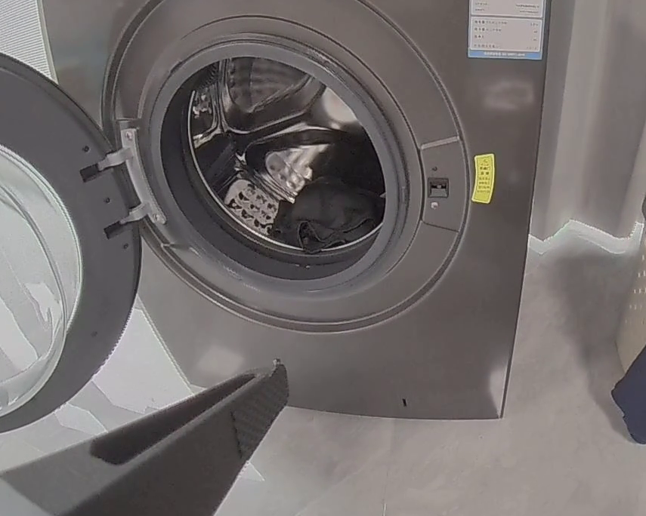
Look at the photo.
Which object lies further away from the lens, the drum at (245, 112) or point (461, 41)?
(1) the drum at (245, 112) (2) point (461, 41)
1
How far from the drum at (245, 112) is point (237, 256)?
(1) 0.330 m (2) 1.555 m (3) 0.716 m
1
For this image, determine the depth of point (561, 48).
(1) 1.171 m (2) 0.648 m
2
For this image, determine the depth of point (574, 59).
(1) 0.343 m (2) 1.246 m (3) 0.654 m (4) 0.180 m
3
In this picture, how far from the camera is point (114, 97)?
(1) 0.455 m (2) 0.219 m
1
